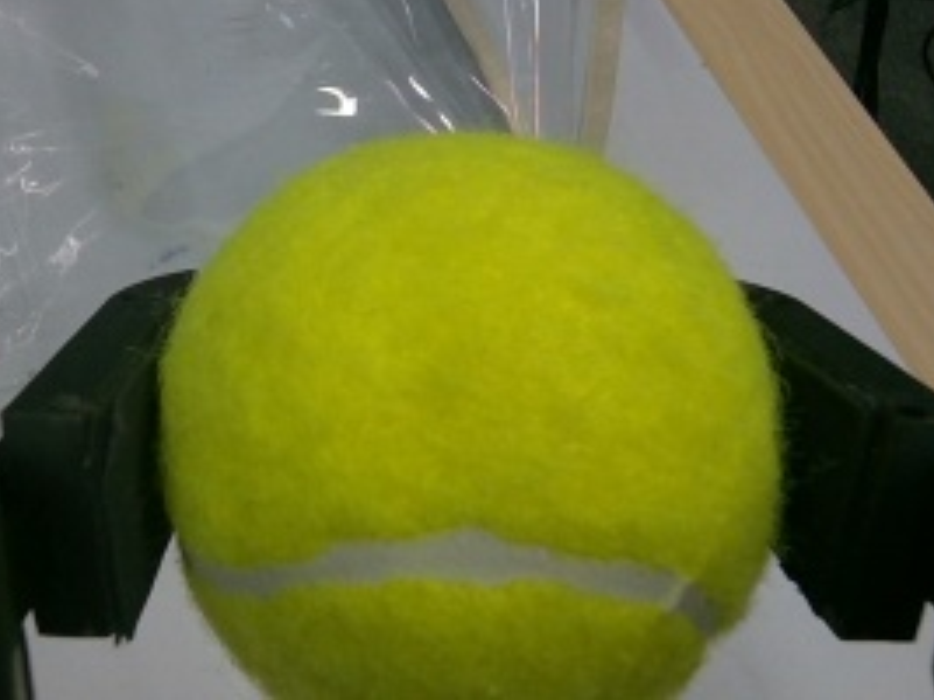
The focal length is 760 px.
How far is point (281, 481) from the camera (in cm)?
6.4
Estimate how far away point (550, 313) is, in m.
0.064
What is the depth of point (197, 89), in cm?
31.8
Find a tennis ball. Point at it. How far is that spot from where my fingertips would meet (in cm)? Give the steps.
Where the fingertips would meet: pixel (443, 323), depth ~ 11.2 cm
Tennis ball: pixel (470, 383), depth ~ 6.2 cm
Forward = object depth - fingertip depth = 6.2 - 11.2 = -5.0 cm
Right of the fingertips ~ -0.2 cm
Down from the fingertips ~ 0.2 cm
Distance = sqrt(forward**2 + right**2 + down**2) = sqrt((-5.0)**2 + (-0.2)**2 + 0.2**2) = 5.0 cm
